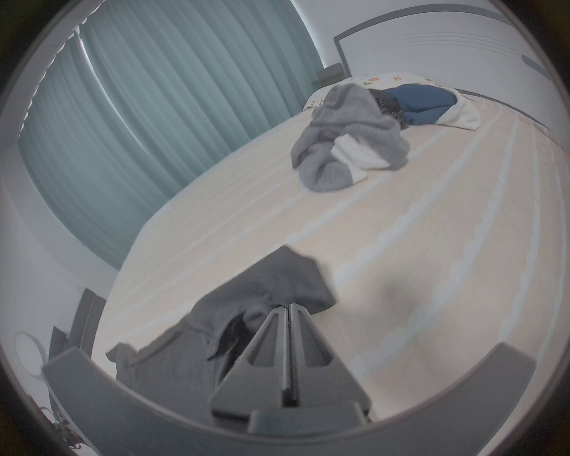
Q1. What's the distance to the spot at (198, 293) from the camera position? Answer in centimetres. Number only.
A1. 21.3

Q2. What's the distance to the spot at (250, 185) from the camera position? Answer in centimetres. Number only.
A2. 38.5

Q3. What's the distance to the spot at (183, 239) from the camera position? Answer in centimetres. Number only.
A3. 37.0

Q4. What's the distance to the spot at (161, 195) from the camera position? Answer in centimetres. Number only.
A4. 119.3

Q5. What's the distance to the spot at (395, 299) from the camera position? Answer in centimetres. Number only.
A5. 10.6

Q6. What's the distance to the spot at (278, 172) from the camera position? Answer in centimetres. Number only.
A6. 36.4

